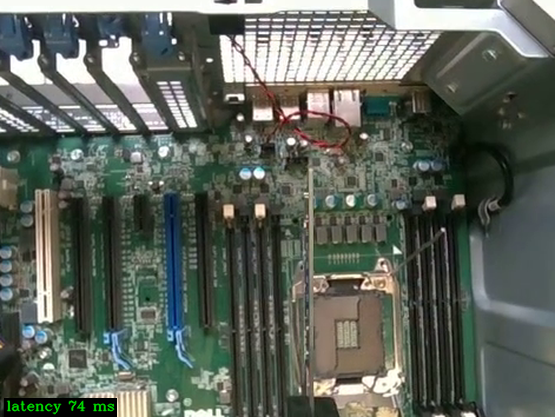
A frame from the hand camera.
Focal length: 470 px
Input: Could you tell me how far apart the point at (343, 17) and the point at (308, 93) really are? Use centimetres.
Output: approx. 9.2cm
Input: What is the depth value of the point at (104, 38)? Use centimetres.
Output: approx. 21.3cm
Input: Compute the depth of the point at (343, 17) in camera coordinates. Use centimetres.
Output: approx. 21.3cm
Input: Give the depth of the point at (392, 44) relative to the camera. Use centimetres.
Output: approx. 24.5cm
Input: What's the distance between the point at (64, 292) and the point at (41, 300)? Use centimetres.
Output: approx. 1.4cm
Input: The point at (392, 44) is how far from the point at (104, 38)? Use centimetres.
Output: approx. 14.2cm
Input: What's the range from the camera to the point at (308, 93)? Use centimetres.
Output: approx. 30.4cm
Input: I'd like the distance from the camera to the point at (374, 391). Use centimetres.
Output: approx. 31.0cm
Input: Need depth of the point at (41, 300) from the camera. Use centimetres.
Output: approx. 29.2cm
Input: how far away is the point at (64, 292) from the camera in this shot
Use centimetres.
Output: approx. 29.7cm
